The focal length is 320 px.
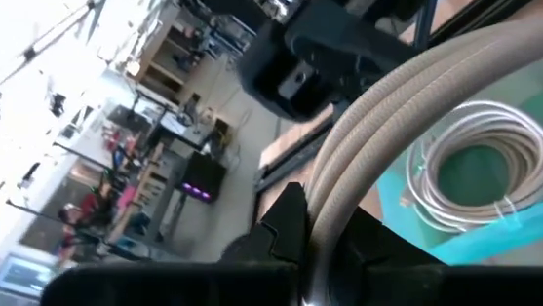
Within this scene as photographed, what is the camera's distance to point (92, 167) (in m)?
4.258

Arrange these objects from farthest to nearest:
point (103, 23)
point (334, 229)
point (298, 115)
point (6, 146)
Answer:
1. point (103, 23)
2. point (6, 146)
3. point (298, 115)
4. point (334, 229)

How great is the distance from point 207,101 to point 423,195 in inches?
191.52

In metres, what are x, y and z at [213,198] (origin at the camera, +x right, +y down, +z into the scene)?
(-0.672, 0.523, 3.694)

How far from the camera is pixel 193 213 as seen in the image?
13.493ft

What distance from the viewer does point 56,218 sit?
3950 millimetres

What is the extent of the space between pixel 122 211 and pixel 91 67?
91.79 inches

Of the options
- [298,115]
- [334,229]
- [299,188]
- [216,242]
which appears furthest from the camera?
[216,242]

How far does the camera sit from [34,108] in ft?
13.558

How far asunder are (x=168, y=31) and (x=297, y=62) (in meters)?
5.315

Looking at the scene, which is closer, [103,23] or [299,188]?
[299,188]

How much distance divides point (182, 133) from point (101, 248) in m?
1.774

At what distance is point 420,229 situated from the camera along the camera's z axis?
38.2cm

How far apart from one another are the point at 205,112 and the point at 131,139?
3.942 ft

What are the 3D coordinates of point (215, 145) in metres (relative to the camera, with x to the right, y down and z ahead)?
(-0.790, -0.107, 4.567)

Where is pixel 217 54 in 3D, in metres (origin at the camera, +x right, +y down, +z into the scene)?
(-0.873, -1.625, 5.193)

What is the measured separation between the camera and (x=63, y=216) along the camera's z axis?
157.33 inches

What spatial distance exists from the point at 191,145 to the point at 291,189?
4.381 meters

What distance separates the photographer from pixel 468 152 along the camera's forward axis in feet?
1.351

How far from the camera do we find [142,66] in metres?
4.655

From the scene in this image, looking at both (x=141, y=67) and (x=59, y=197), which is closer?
(x=59, y=197)

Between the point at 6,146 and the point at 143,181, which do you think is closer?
the point at 143,181

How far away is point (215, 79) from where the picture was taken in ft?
16.922
